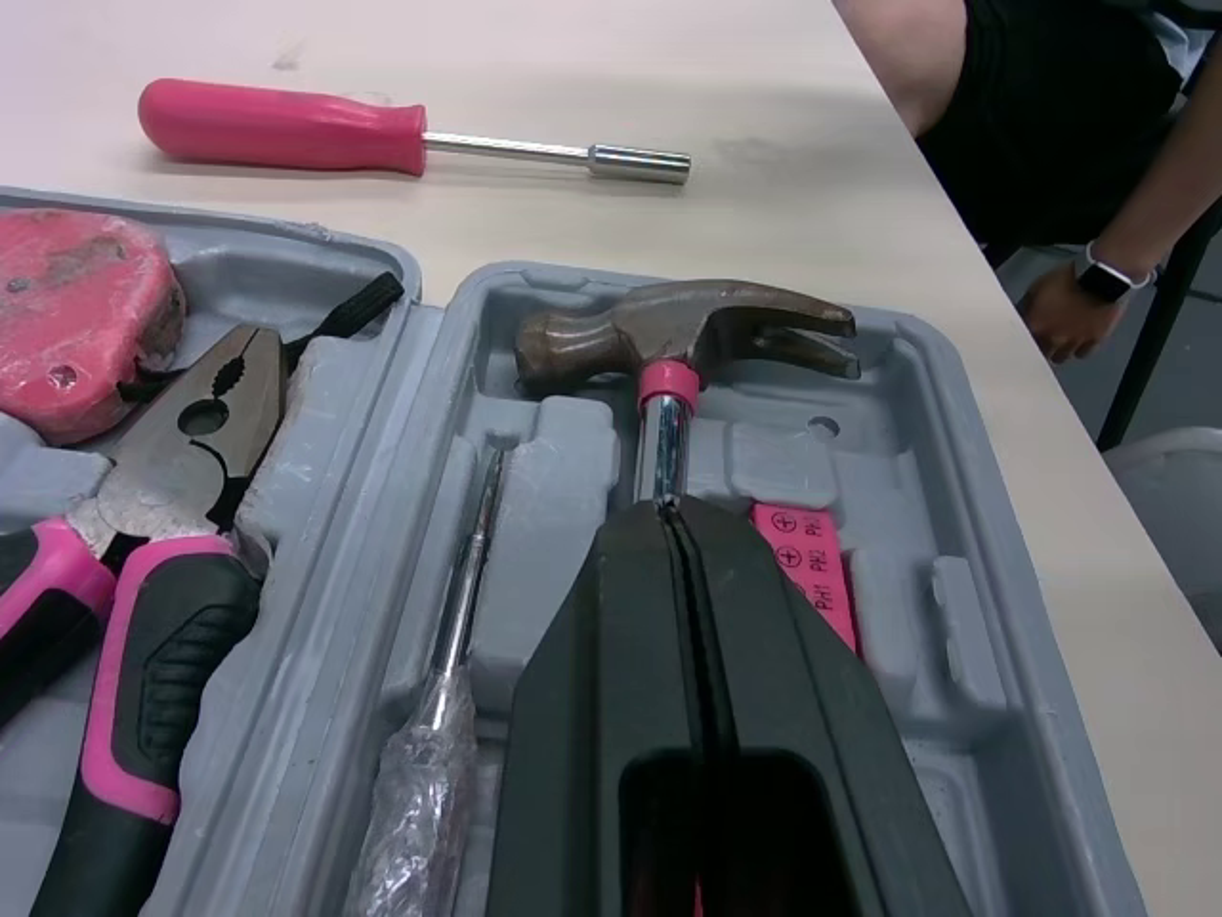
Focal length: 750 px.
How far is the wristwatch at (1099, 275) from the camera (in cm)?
76.2
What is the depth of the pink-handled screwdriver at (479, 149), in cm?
22.8
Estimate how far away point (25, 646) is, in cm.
11.2
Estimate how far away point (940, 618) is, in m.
0.13
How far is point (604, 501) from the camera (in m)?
0.14
